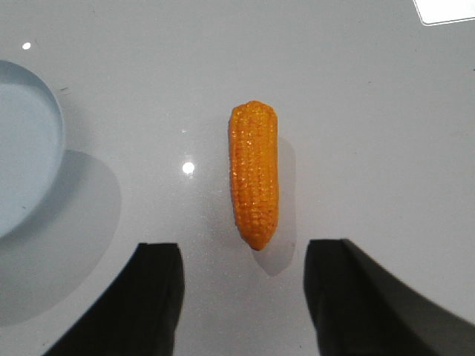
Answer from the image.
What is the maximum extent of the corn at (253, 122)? 5.3 inches
